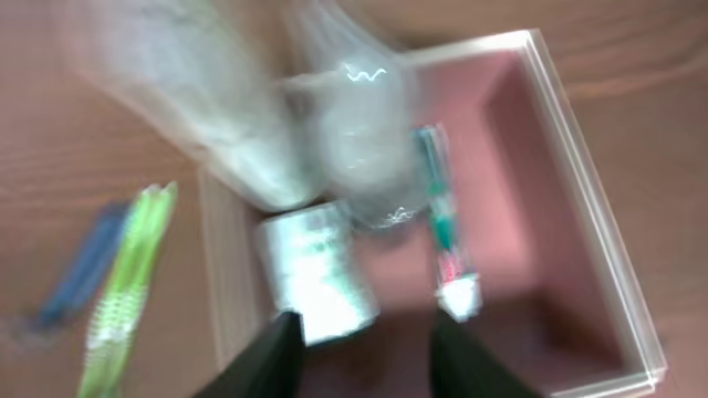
Query: how long is the thing, the razor seen at (76, 275)
Measure in inches. No need to be exact. Just the number.
Result: 4
Query: Which has the lower depth value, the razor seen at (76, 275) or the white tube seen at (315, 271)?
Result: white tube
Query: What's the depth to the toothbrush seen at (126, 293)? Measure in inches. No need to be exact. Just the number.
Result: 11
